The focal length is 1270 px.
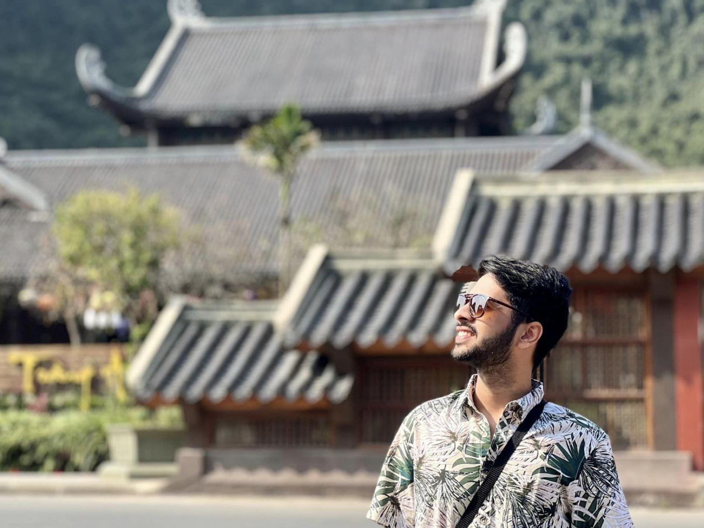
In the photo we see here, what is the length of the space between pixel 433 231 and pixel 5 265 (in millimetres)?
9634

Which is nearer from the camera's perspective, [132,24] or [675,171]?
[675,171]

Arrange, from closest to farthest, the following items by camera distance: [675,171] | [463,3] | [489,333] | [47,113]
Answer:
[489,333] < [675,171] < [47,113] < [463,3]

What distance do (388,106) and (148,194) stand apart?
7654 mm

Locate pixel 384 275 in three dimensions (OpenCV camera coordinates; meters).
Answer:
(0.32, 0.12, 12.51)

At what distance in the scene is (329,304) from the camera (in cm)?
1221

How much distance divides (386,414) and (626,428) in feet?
7.42

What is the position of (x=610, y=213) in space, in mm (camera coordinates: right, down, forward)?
(2416, -472, 11835)

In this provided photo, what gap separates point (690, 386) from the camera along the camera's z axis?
11309mm

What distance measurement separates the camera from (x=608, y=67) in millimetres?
63549

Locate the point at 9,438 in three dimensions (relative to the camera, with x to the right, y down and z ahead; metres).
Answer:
(-4.28, 2.18, 15.91)

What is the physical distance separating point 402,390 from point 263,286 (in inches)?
551

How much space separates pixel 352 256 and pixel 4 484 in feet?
15.3

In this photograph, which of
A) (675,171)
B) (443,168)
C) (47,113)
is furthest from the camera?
(47,113)

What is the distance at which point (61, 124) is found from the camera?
54798 mm

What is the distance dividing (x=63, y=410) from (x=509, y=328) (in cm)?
1638

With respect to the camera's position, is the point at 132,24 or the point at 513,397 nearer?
the point at 513,397

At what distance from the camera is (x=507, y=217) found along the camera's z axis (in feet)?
39.4

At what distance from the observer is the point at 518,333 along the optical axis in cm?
321

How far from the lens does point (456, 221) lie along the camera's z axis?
11.8 metres

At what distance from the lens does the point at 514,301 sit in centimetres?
321

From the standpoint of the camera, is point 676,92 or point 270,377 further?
point 676,92

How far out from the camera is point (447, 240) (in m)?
11.6
